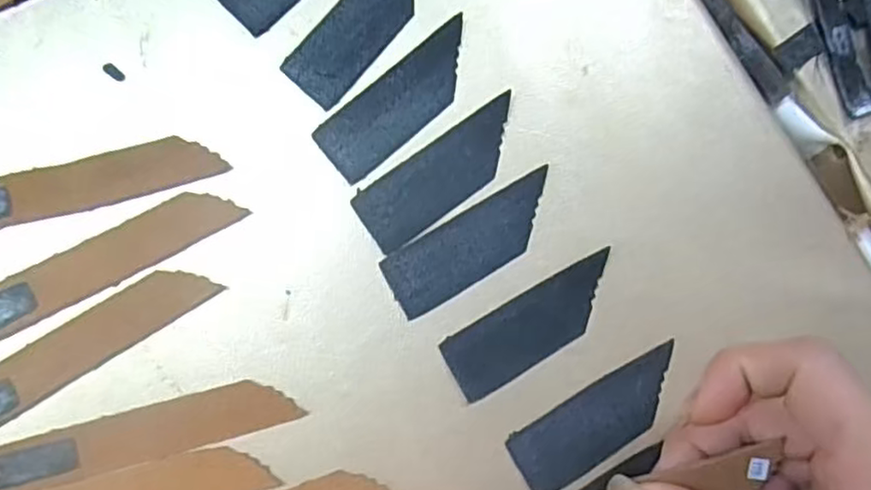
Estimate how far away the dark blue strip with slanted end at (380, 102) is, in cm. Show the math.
Edges: (314, 141), (462, 20)
Physical size ≈ 6.6 cm
Apparent size = √((462 - 314)² + (141 - 20)²) = 191 px
Focal length ≈ 690 px
Distance = focal length · physical size / apparent size = 690 · 6.6 / 191 = 23.8 cm
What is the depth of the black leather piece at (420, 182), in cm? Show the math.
Edges: (353, 209), (510, 99)
Physical size ≈ 6.6 cm
Apparent size = √((510 - 353)² + (209 - 99)²) = 192 px
Distance = focal length · physical size / apparent size = 690 · 6.6 / 192 = 23.7 cm
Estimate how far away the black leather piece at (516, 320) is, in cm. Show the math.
Edges: (440, 353), (609, 252)
Physical size ≈ 6.7 cm
Apparent size = √((609 - 440)² + (353 - 252)²) = 197 px
Distance = focal length · physical size / apparent size = 690 · 6.7 / 197 = 23.5 cm
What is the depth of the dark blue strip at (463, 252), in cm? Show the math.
Edges: (380, 270), (547, 169)
Physical size ≈ 6.7 cm
Apparent size = √((547 - 380)² + (270 - 169)²) = 195 px
Distance = focal length · physical size / apparent size = 690 · 6.7 / 195 = 23.7 cm
